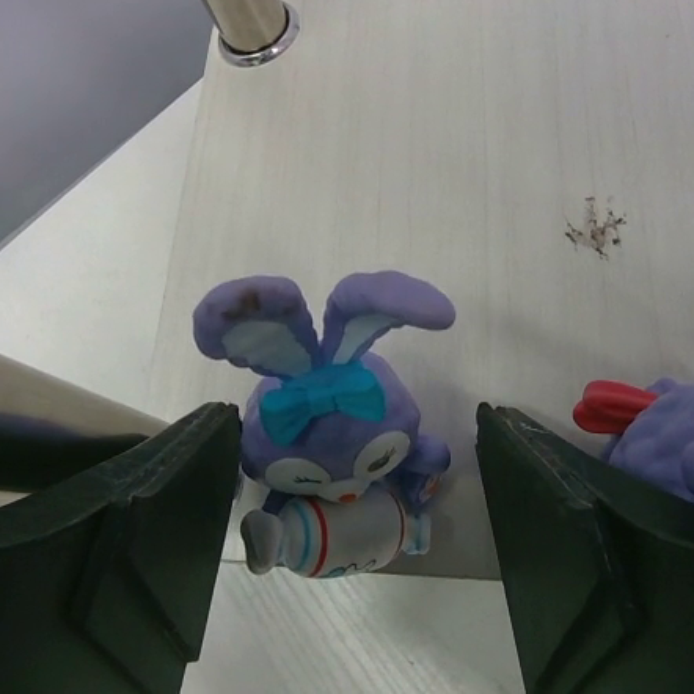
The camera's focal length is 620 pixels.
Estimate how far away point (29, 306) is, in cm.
29.0
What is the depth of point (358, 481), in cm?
12.0
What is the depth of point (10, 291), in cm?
29.6
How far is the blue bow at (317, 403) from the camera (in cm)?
10.6
